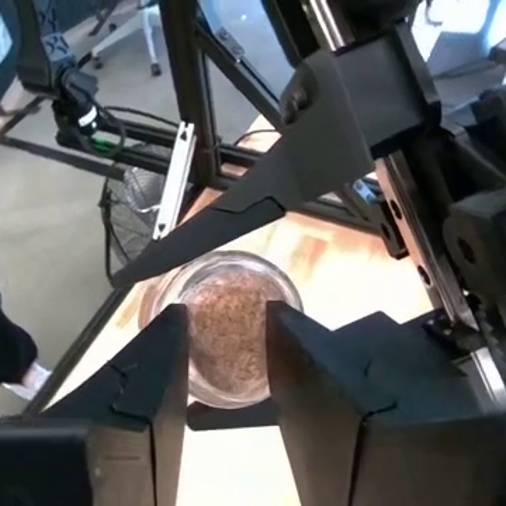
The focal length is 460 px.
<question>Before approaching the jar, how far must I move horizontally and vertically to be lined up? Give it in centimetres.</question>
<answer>0.2cm to the left and 0.8cm up</answer>
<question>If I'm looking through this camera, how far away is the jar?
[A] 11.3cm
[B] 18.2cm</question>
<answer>A</answer>
